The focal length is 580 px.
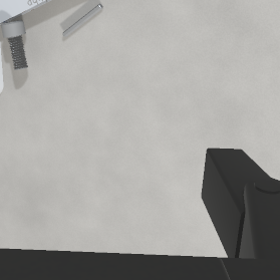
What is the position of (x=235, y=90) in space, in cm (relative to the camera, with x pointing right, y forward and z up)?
(5.1, 32.5, 2.7)

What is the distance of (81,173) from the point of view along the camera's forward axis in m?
0.395

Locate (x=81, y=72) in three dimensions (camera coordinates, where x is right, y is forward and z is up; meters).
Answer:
(-0.037, 0.369, 0.043)

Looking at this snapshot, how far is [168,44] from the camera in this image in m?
0.334

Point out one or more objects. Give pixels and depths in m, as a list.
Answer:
- bolt [15,42]: 0.373 m

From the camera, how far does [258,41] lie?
31.0cm

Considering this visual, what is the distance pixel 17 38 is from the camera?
1.224ft

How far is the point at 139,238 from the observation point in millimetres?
389

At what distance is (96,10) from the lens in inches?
13.62

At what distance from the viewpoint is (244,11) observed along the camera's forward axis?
1.011ft

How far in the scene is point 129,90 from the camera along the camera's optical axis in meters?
0.356
